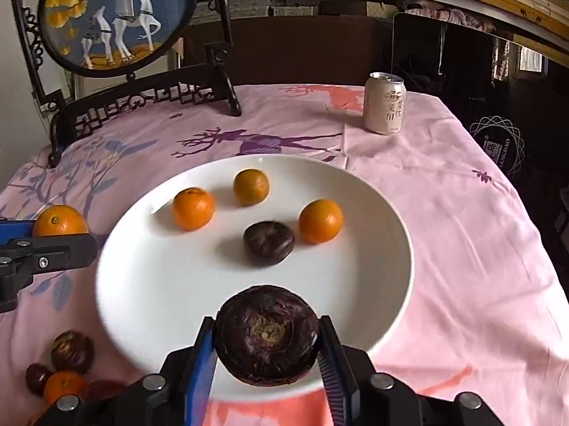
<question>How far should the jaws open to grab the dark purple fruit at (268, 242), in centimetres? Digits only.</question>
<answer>4.1</answer>
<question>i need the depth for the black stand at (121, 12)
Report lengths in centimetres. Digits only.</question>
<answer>36.6</answer>
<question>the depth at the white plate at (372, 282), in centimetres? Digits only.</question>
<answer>21.9</answer>
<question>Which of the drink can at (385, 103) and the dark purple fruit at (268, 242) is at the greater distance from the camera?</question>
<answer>drink can</answer>
